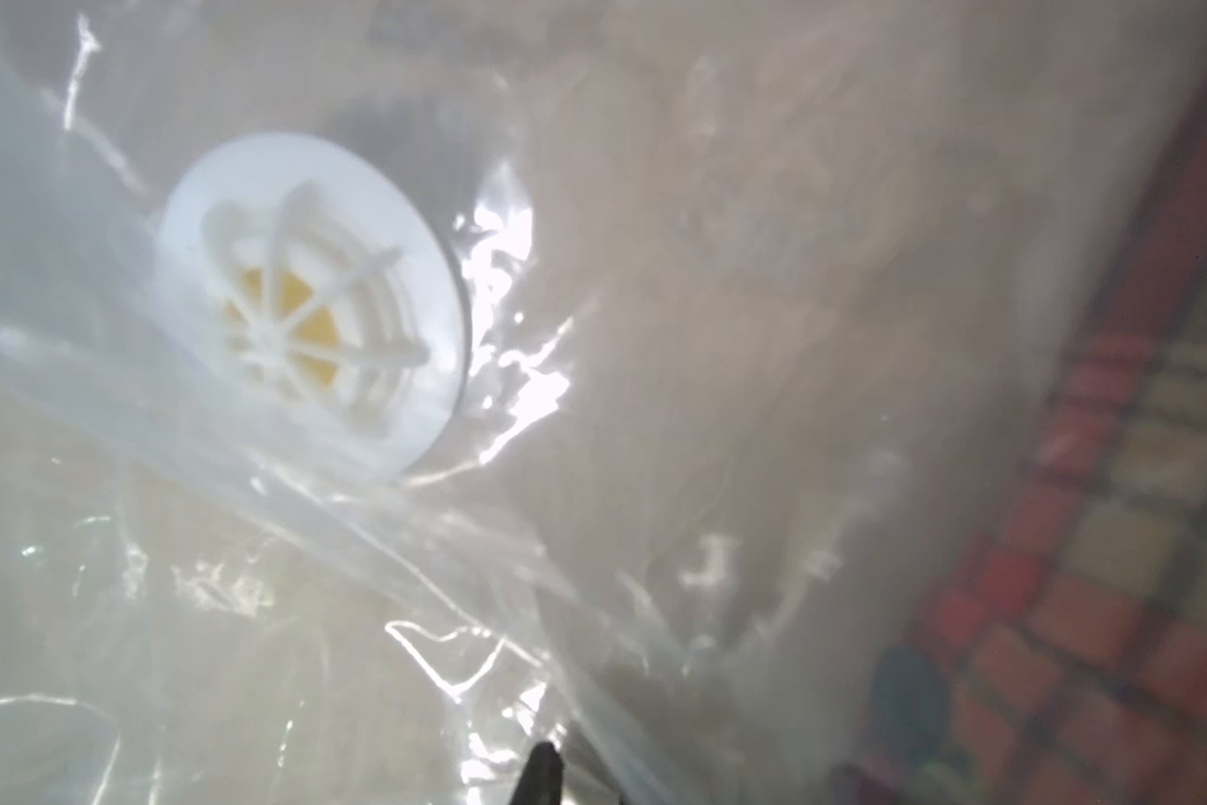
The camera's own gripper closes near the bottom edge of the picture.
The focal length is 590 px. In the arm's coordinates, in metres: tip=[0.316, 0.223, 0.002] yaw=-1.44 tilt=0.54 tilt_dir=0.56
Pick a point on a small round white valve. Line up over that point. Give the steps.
Small round white valve: at (305, 246)
Where the gripper would land: (596, 791)
Error right in the image: about -0.039 m
Error up in the image: about 0.078 m
Image right, in the arm's axes = (cos(yaw), sin(yaw)) = (cos(-1.44), sin(-1.44)) = (0.130, -0.991)
Image up, in the arm's axes = (-sin(yaw), cos(yaw)) = (0.991, 0.130)
Move = error right * image right + error up * image up = -0.039 * (0.130, -0.991) + 0.078 * (0.991, 0.130) = (0.072, 0.049) m
Target = tip + move = (0.316, 0.223) + (0.072, 0.049) = (0.388, 0.272) m
Length of the move = sqrt(0.072^2 + 0.049^2) = 0.087 m
Lined up to begin with (within 0.02 m)? 0.087 >= 0.02, so no
